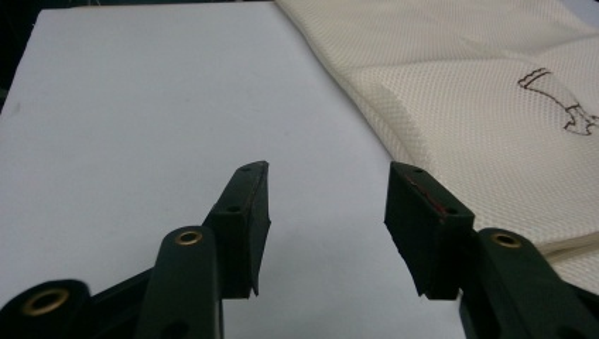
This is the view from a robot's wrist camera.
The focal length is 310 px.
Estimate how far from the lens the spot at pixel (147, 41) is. approx. 0.284 metres
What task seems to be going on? Possibly handling or folding cloth
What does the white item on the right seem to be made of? It seems to be made of woven fabric.
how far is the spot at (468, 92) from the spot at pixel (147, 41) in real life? approx. 0.290 metres
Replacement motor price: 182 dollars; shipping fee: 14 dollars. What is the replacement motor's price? The replacement motor costs 182 dollars.
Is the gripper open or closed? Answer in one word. Open
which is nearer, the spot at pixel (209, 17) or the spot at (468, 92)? the spot at (468, 92)
